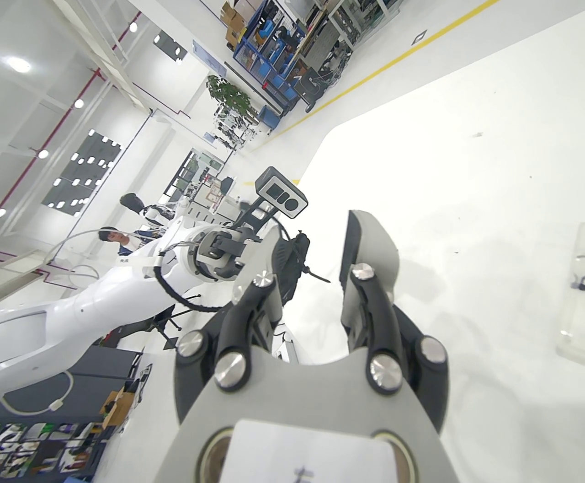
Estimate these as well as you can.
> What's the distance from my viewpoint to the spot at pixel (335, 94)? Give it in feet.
About 10.2 ft
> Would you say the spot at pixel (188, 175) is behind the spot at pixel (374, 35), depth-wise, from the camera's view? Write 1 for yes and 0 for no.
1
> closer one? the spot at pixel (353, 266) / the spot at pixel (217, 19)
The spot at pixel (353, 266)
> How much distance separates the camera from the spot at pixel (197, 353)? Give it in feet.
About 0.2 ft
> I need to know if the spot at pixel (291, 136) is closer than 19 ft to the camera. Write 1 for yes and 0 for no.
1
